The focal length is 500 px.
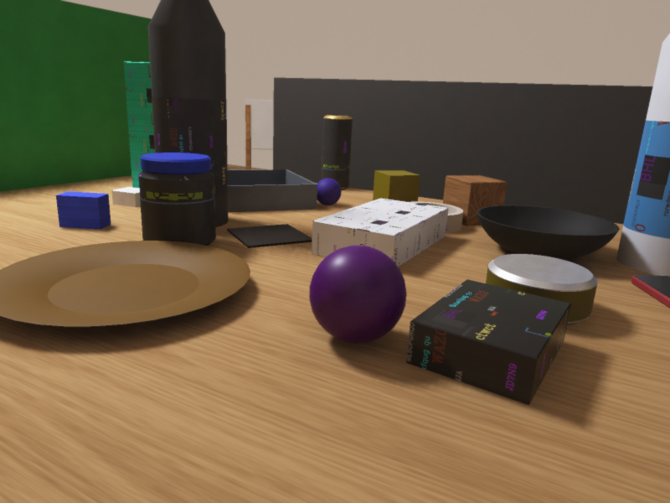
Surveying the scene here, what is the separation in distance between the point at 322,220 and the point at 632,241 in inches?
13.27

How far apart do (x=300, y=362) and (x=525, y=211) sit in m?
0.446

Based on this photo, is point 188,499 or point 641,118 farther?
point 641,118

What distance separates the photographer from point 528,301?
0.355 m

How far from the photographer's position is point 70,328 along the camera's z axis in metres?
0.350

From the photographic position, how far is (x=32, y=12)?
785 mm

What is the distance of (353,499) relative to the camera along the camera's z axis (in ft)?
0.692

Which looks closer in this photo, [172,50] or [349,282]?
[349,282]

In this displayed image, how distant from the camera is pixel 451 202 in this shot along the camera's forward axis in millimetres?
734

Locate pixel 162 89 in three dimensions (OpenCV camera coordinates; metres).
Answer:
(-0.199, -0.187, 0.578)

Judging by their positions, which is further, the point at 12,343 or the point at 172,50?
the point at 172,50

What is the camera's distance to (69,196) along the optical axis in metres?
0.593

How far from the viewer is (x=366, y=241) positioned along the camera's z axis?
0.506m

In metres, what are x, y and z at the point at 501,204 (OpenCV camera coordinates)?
(0.238, -0.068, 0.719)

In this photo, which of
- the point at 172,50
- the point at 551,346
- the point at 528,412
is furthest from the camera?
the point at 172,50

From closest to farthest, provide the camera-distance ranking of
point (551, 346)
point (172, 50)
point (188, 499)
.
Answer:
point (188, 499) < point (551, 346) < point (172, 50)

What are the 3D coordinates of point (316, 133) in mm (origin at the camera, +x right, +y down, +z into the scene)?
(-51, -318, 1357)

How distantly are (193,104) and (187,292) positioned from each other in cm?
26.7

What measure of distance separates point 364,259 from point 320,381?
0.267 feet

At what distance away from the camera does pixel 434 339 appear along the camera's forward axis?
30.8 cm

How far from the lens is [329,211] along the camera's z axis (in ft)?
2.486

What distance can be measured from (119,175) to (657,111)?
88.2 cm

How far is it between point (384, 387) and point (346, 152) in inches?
26.79
